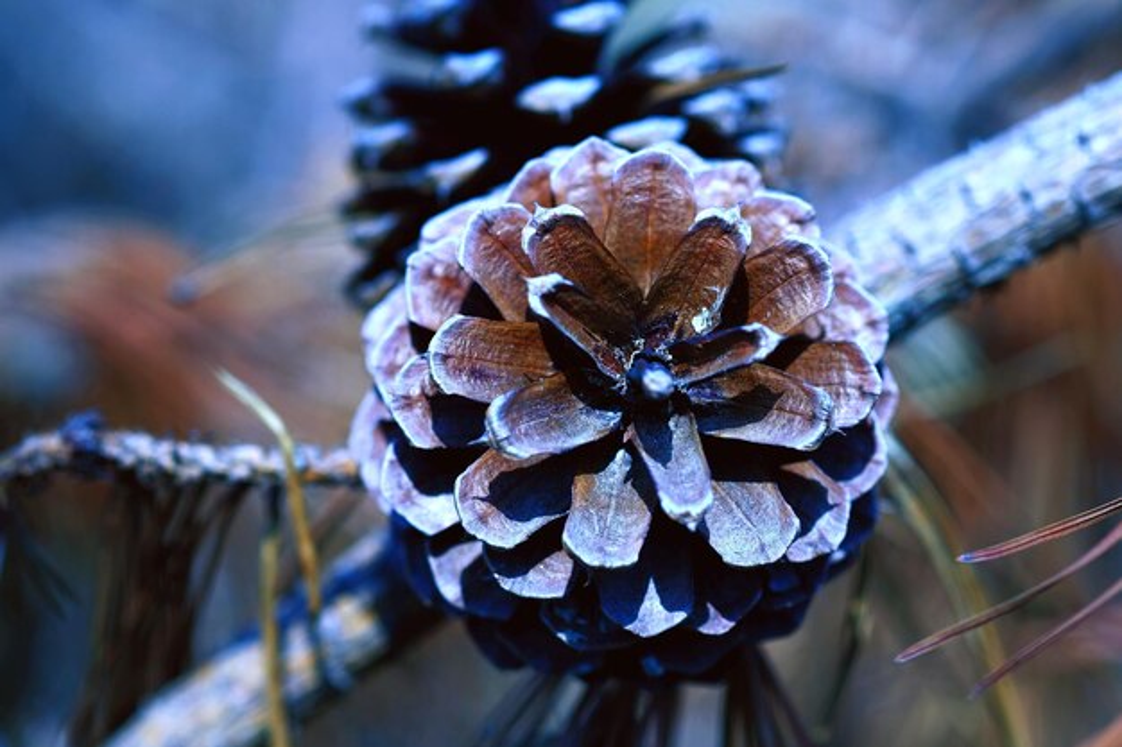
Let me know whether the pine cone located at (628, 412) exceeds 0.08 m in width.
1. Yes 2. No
2. No
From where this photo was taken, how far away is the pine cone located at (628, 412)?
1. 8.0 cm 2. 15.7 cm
2. 15.7 cm
